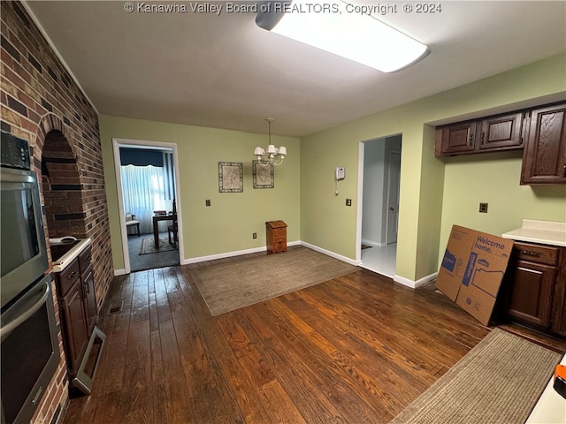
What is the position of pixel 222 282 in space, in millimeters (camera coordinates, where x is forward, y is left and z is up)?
(3316, 866, -1005)

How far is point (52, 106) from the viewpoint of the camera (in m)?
1.67

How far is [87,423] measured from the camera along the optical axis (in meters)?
1.37

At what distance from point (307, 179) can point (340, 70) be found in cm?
288

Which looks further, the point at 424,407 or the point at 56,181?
the point at 56,181

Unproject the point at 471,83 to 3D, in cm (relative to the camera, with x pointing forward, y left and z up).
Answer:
(233, -190, 129)

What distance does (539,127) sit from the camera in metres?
2.11

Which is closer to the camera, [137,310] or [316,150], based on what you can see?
[137,310]

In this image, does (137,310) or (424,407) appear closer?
(424,407)

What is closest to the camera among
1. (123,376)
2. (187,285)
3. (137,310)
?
(123,376)

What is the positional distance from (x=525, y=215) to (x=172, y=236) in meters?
6.82

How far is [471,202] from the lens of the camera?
2895mm

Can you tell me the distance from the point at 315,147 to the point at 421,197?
227 cm

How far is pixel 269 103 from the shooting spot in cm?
288

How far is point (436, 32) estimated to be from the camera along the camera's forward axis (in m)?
1.57

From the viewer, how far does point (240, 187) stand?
4.43 m

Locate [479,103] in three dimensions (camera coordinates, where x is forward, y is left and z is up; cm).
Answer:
(231, -196, 108)

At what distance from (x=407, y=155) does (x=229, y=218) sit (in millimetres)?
3090

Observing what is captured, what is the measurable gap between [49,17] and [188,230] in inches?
119

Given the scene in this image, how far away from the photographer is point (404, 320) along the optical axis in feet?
7.72

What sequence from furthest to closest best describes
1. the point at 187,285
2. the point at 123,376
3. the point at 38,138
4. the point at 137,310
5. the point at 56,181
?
the point at 187,285
the point at 137,310
the point at 56,181
the point at 123,376
the point at 38,138

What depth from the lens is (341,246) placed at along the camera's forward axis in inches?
163

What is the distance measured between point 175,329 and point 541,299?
3342mm
